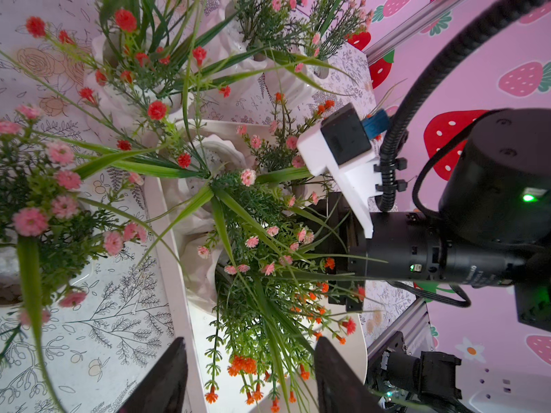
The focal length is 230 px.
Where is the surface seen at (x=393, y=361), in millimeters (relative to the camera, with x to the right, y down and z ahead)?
(245, 306, 501)

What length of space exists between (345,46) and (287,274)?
2.179 feet

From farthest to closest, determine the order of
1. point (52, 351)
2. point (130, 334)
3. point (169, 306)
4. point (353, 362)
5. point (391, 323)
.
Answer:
point (391, 323) → point (353, 362) → point (169, 306) → point (130, 334) → point (52, 351)

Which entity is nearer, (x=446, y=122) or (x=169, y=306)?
(x=169, y=306)

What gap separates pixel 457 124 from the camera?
0.647 metres

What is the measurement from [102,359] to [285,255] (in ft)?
0.644

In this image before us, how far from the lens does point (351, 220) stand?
0.189m

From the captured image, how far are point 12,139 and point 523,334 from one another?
91.6 centimetres

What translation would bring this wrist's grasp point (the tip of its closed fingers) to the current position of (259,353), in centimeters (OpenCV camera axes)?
(-0.4, 5.3, 8.1)

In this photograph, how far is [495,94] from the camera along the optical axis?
0.600 meters

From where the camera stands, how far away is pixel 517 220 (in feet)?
0.466

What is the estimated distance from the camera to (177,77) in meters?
0.183

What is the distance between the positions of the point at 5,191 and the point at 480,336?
3.005 feet

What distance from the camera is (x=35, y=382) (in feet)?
0.543

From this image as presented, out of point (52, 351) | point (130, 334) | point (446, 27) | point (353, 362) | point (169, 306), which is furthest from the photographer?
point (446, 27)

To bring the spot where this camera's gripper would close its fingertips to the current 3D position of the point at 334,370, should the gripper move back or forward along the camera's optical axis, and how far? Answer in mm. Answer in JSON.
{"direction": "back", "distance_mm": 20}

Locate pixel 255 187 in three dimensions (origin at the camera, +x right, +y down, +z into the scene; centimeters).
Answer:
(-1.8, -1.4, 18.6)

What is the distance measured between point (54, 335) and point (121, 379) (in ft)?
0.235

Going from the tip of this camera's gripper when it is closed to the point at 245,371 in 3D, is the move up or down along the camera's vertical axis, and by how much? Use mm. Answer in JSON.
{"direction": "down", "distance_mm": 64}

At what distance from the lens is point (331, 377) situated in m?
0.073

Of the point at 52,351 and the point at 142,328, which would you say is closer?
the point at 52,351

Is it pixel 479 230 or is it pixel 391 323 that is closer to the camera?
pixel 479 230

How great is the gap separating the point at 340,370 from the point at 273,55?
0.272m

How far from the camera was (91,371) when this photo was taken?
190mm

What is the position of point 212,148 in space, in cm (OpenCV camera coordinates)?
(-6.7, -5.6, 23.6)

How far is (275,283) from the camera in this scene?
0.186 metres

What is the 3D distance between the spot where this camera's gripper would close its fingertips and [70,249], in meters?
0.096
